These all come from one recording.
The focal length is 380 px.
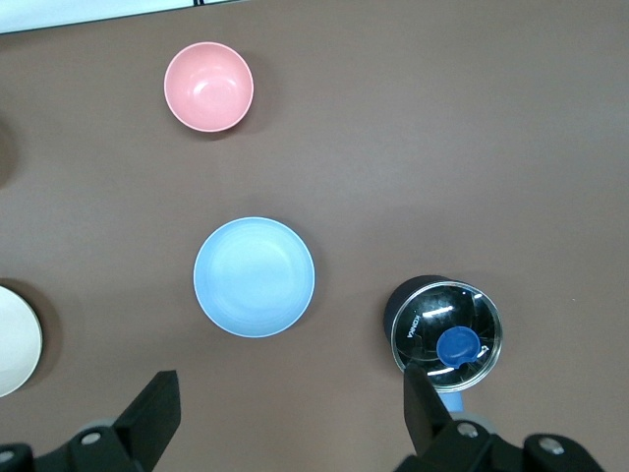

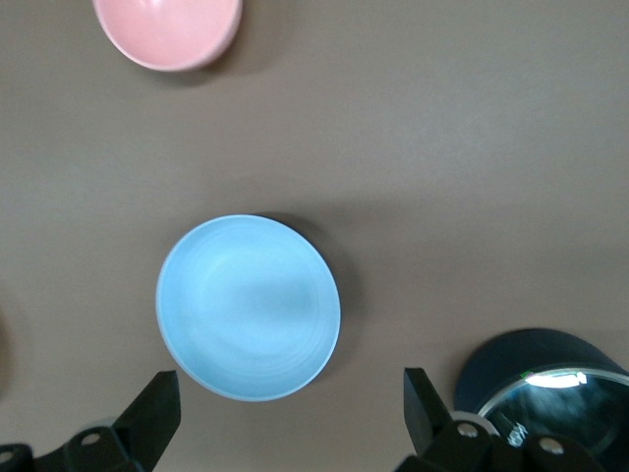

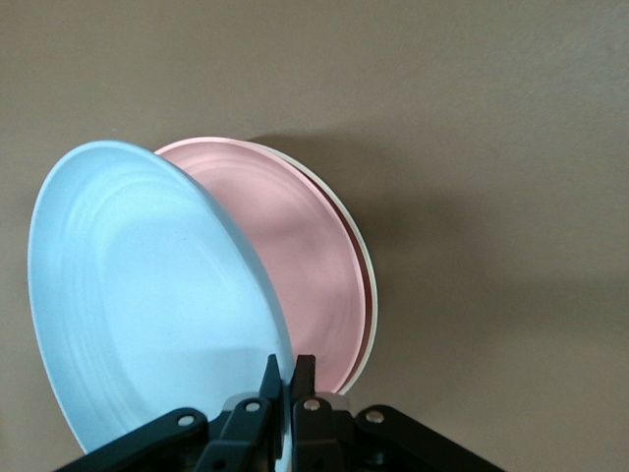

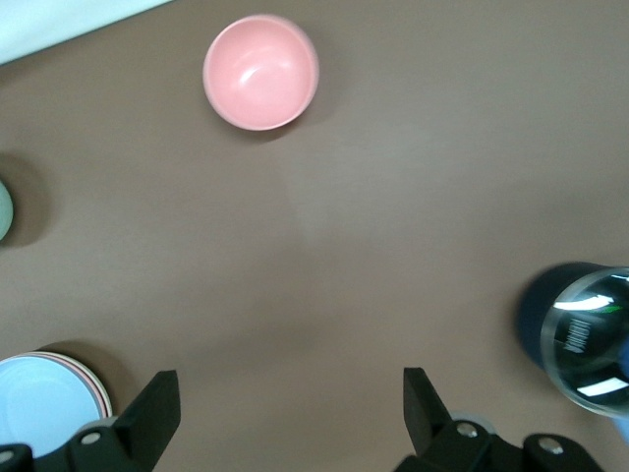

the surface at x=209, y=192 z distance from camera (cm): 52.7
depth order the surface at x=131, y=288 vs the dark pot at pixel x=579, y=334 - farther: surface at x=131, y=288
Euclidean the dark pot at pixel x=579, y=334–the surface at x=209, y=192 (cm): 49.4
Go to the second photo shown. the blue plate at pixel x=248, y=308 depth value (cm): 42.1
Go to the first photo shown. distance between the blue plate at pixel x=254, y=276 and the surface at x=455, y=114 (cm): 44.0
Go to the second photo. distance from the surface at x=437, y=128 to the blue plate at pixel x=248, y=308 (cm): 27.0
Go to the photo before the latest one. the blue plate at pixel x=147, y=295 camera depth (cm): 20.9
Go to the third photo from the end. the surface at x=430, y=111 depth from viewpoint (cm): 35.6
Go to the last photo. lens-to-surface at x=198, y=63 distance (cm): 51.3
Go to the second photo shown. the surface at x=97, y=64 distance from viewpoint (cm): 40.9
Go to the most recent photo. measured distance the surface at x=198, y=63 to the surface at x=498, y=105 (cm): 40.7
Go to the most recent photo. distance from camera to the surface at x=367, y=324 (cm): 53.1
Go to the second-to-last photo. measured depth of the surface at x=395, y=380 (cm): 25.6
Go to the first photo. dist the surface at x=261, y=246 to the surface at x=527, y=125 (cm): 49.8
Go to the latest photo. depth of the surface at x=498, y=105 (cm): 49.9
